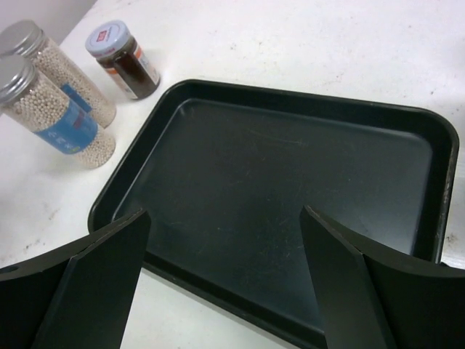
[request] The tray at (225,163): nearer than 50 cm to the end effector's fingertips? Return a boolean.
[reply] True
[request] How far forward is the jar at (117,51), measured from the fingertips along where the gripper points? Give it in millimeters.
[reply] Around 282 mm.
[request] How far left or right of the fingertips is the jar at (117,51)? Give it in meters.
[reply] 0.144 m left.
